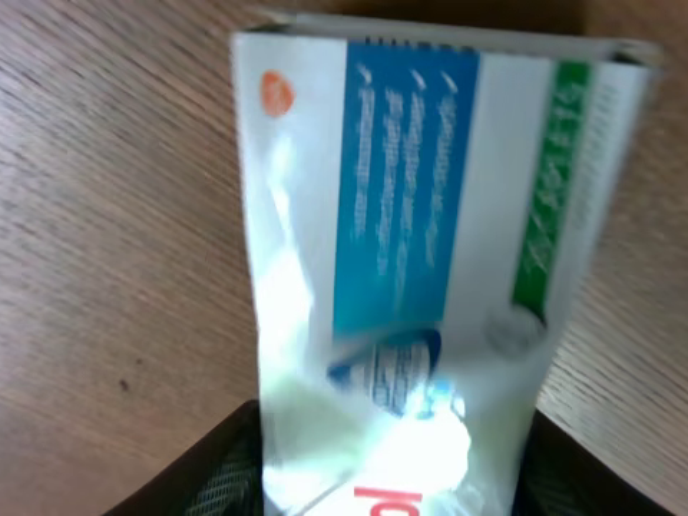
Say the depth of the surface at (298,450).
7.4 cm.
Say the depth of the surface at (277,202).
6.1 cm.
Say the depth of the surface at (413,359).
6.4 cm.
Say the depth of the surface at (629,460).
11.5 cm.
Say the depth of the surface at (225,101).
8.5 cm.
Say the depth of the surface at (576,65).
5.3 cm.
